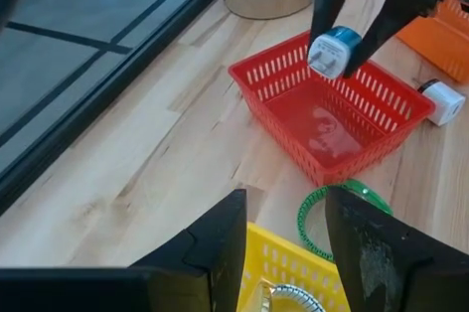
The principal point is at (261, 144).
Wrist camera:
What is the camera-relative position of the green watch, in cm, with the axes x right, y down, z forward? [4.3, 6.5, 26.3]
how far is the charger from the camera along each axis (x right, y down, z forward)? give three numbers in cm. [5.6, -7.0, 23.9]
